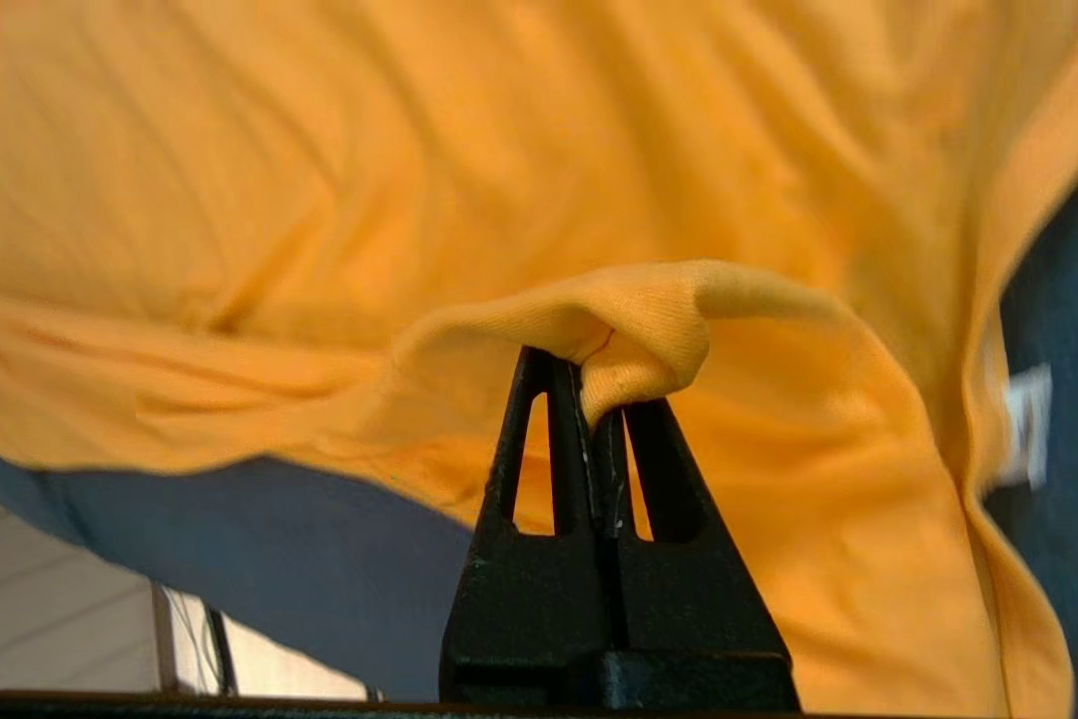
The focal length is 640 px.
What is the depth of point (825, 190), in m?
0.16
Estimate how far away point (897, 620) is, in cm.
14.7
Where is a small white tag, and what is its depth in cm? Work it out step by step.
Location: (1028, 424)
Opposite edges: (1021, 485), (1029, 368)
Span in pixels = √((1029 − 1021)² + (485 − 368)²) = 117 px
Real span ≈ 2.9 cm
Distance from the camera = focal length × real span / span in pixels = 640 × 2.9 / 117 = 15.9 cm
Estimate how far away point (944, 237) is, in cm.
15.0
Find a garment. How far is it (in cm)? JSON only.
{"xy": [440, 171], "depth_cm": 21.9}
